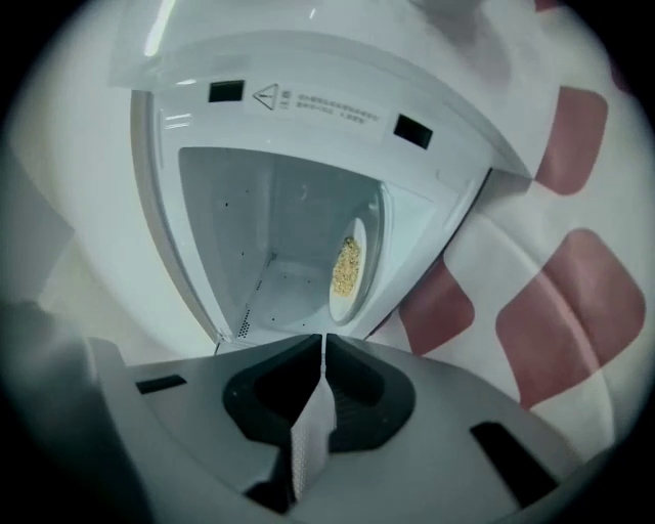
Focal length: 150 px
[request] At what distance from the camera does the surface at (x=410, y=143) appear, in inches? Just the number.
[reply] 2.6
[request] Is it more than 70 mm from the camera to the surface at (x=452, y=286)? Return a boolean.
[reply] true
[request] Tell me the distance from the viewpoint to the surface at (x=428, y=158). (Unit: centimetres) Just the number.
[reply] 7.1
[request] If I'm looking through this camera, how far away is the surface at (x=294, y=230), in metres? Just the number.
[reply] 0.393
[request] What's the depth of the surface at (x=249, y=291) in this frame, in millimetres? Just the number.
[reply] 310
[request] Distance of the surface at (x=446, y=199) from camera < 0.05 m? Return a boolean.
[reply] false
